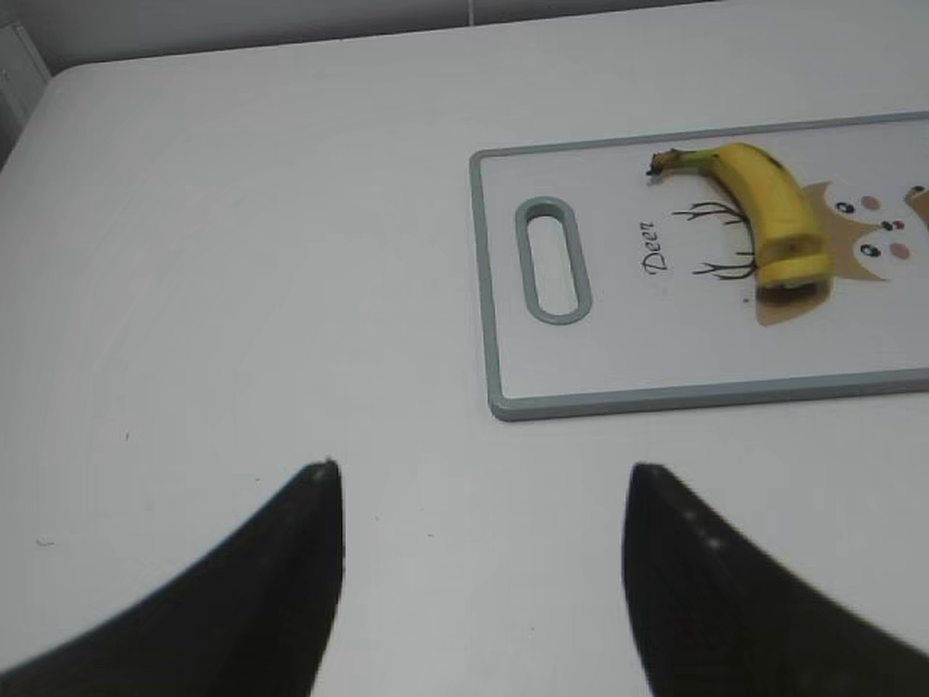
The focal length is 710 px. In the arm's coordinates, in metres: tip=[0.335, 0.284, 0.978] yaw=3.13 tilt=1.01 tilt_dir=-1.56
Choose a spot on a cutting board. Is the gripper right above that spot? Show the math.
Cutting board: pixel (502, 394)
Going straight down, the gripper lands: below the picture
Gap right in the picture ≈ 0.007 m
Gap up in the picture ≈ 0.166 m
Picture right, in the arm's axes = (cos(yaw), sin(yaw)) = (cos(3.13), sin(3.13)) = (-1.000, 0.012)
Picture up, in the arm's axes = (-sin(yaw), cos(yaw)) = (-0.012, -1.000)
Move = gap right · picture right + gap up · picture up = 0.007 · (-1.000, 0.012) + 0.166 · (-0.012, -1.000) = (-0.009, -0.166) m
Goal = tip + move = (0.335, 0.284) + (-0.009, -0.166) = (0.326, 0.118) m
Distance to move = √((-0.009)² + (-0.166)²) = 0.166 m
Lined up (within 0.02 m)? 0.166 ≥ 0.02, so no
